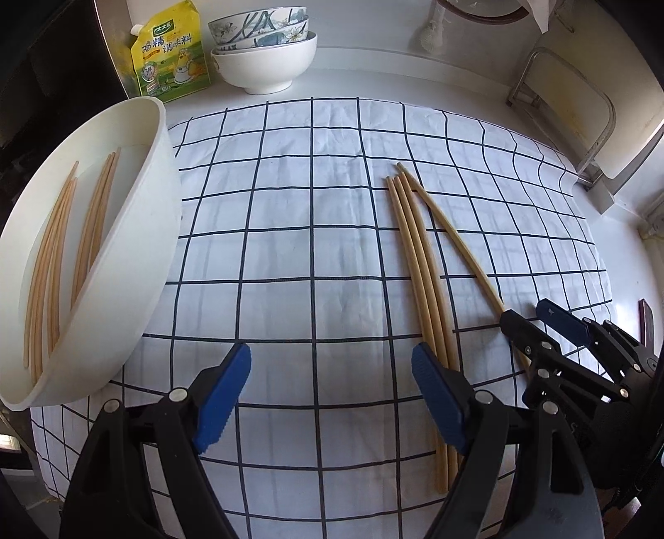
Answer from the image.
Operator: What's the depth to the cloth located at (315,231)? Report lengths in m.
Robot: 0.174 meters or so.
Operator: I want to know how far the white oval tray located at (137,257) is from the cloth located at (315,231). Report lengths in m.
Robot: I get 0.115 meters.
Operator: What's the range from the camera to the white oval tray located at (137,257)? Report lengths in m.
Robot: I'd estimate 0.103 meters.
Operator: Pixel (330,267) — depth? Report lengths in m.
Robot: Estimated at 0.164 meters.
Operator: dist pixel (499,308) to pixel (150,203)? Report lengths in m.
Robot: roughly 0.233 meters
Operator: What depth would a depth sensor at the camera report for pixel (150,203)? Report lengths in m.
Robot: Depth: 0.105 meters.
